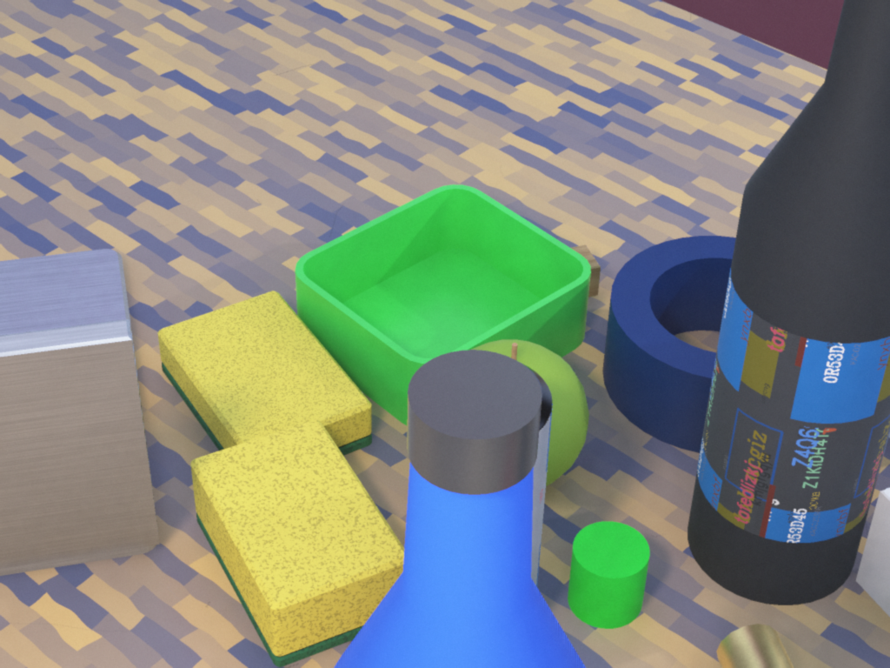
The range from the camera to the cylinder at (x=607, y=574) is 26.7 inches.
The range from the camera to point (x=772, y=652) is 25.8 inches.
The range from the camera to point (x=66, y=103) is 40.0 inches.
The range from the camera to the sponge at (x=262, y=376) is 30.7 inches.
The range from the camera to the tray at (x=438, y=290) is 34.3 inches.
